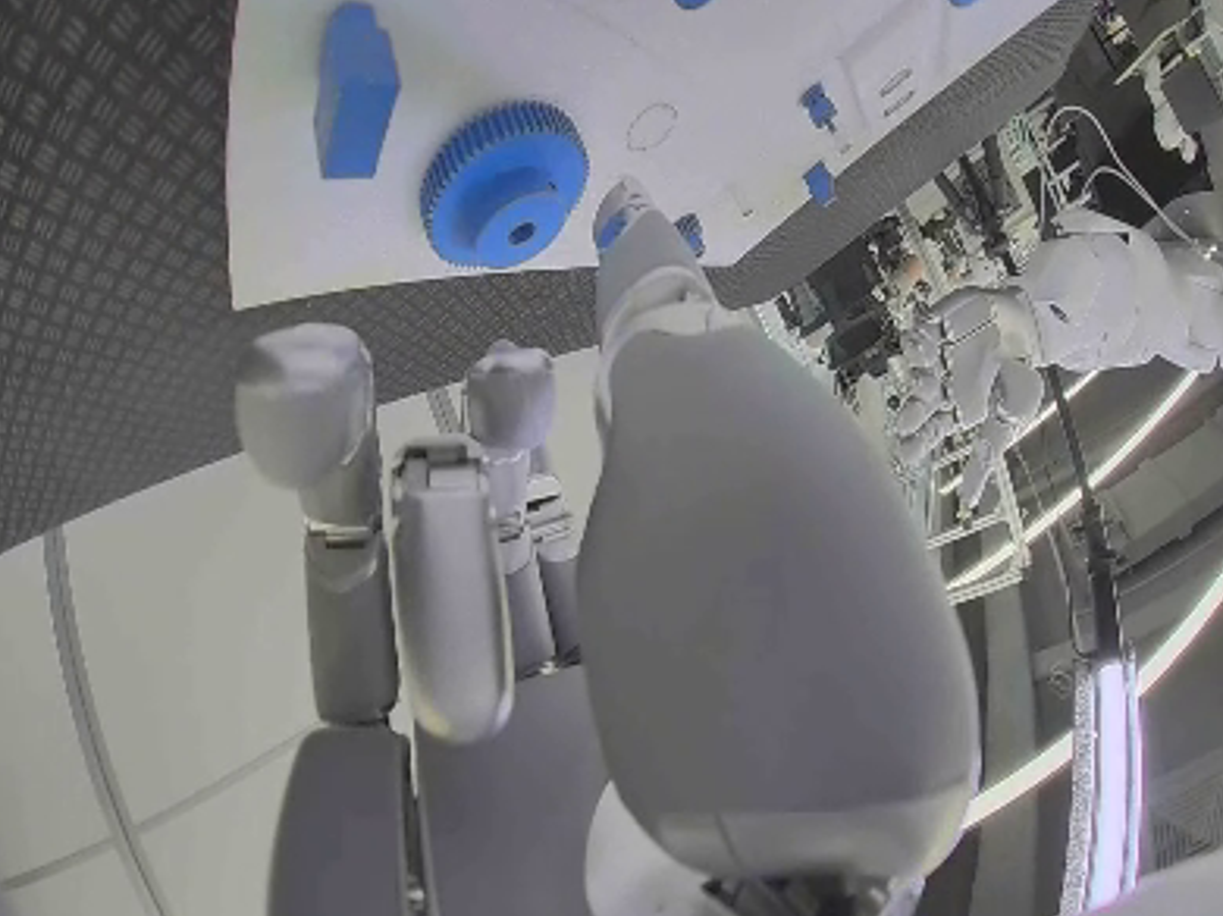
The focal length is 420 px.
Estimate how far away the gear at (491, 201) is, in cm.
12.0
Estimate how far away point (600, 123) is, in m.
0.141
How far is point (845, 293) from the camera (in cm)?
173.3
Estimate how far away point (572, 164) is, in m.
0.131
